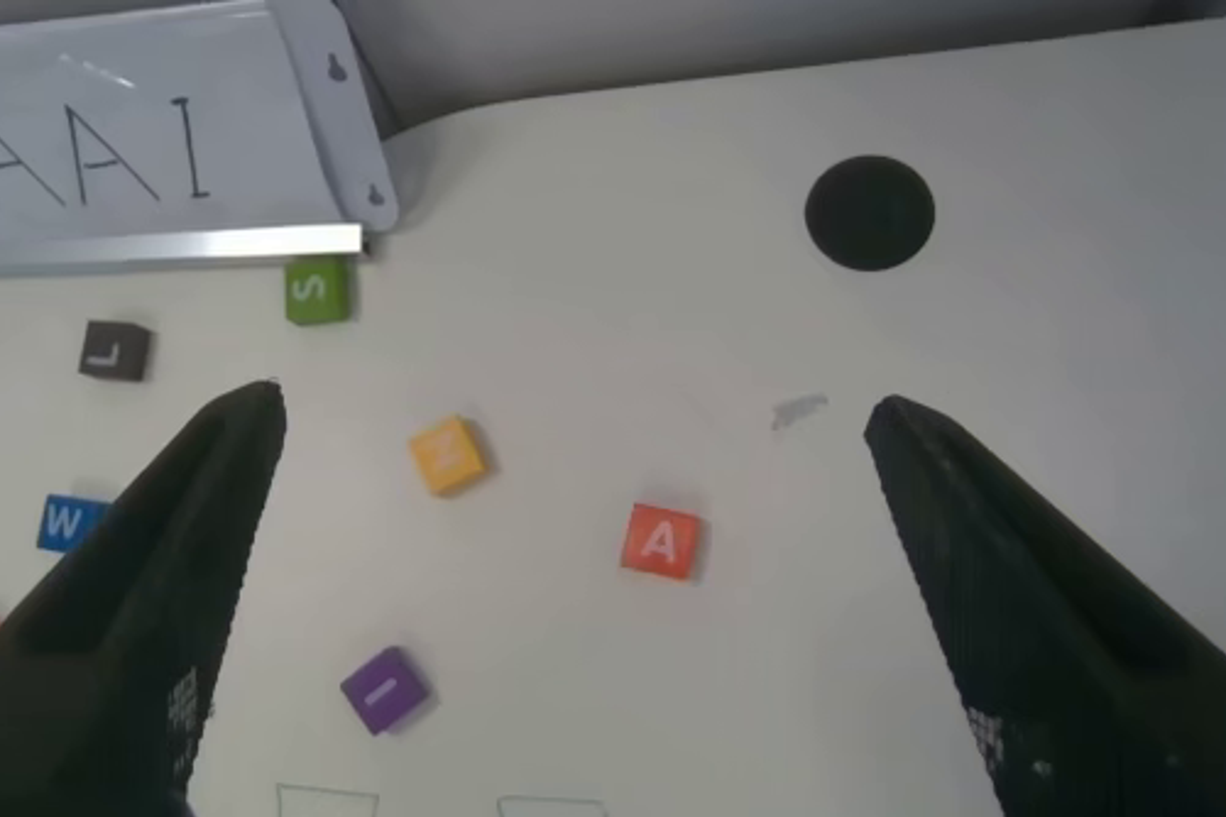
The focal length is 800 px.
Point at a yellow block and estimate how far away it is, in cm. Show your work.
Location: (446, 458)
Endpoints: (433, 428), (462, 485)
Span in the image = sqrt((462 - 433)**2 + (485 - 428)**2) = 64 px
True span ~ 3.1 cm
Distance from the camera = focal length * true span / span in the image = 800 * 3.1 / 64 = 38.8 cm
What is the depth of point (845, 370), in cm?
37.4
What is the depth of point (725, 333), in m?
0.386
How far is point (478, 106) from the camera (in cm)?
44.4
